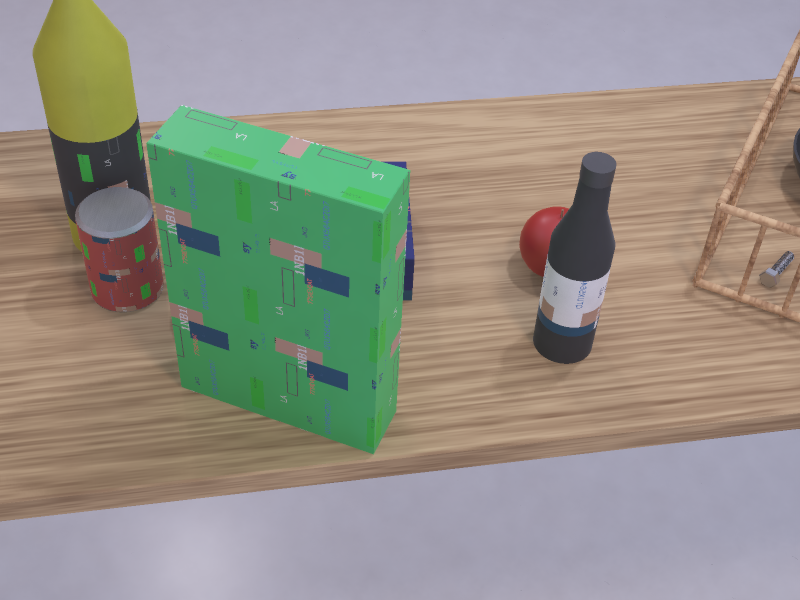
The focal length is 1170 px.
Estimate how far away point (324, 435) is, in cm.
108.1
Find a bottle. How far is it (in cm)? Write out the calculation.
Location: (577, 267)
Edges: (548, 250), (610, 264)
Apparent span = sqrt((610 - 548)^2 + (264 - 250)^2) = 64 px
Real span: about 5.7 cm
Depth = focal length * real span / apparent span = 1170 * 5.7 / 64 = 104.2 cm
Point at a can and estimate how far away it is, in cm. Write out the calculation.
Location: (120, 249)
Edges: (110, 188), (128, 311)
Apparent span = sqrt((128 - 110)^2 + (311 - 188)^2) = 124 px
Real span: about 12.5 cm
Depth = focal length * real span / apparent span = 1170 * 12.5 / 124 = 117.9 cm
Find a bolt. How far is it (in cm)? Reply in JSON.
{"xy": [774, 272], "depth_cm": 123.8}
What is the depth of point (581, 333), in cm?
113.1
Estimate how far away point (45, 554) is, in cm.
202.6
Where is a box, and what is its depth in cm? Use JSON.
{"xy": [282, 273], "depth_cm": 95.1}
